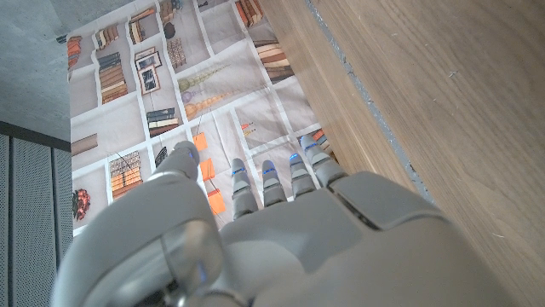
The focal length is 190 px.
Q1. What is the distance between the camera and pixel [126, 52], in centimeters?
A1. Depth: 78.7 centimeters.

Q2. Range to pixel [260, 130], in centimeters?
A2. It's about 61.3 centimeters away.

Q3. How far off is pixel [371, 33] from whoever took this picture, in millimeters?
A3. That's 255 millimeters.

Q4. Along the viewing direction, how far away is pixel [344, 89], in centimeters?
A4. That's 37.7 centimeters.

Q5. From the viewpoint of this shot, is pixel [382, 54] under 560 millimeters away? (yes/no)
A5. Yes.

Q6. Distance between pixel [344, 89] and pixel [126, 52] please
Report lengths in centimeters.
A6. It's about 88.7 centimeters.

